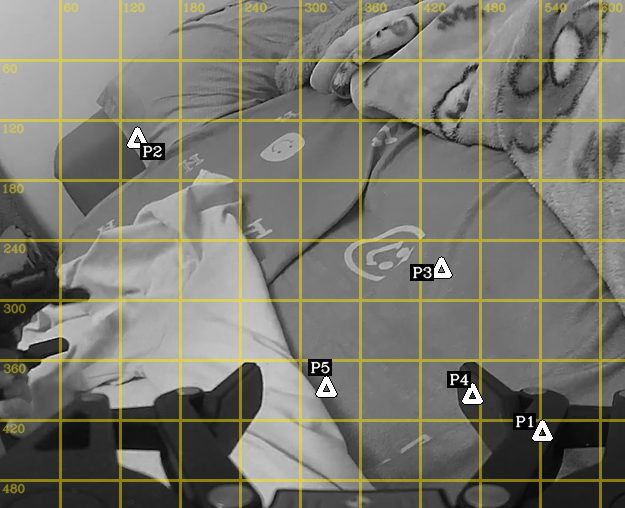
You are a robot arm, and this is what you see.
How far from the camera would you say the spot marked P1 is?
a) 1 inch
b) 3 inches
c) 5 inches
b
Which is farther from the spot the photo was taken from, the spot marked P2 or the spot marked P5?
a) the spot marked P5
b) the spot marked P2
b
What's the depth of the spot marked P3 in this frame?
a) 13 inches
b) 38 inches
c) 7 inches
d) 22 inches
a
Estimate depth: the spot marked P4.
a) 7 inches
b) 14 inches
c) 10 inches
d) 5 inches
d
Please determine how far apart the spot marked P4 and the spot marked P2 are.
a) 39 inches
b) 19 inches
a
